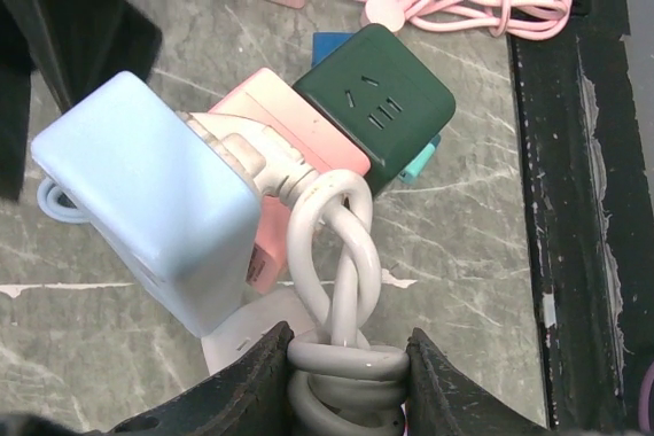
Seen from the camera, which direction should I sweep my arm to get from the pink power strip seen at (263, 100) over to the plug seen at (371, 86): left or right?
Answer:
right
If the robot visits the plug first and then the pink power strip, which way does it travel between them, right or left?
Answer:
left
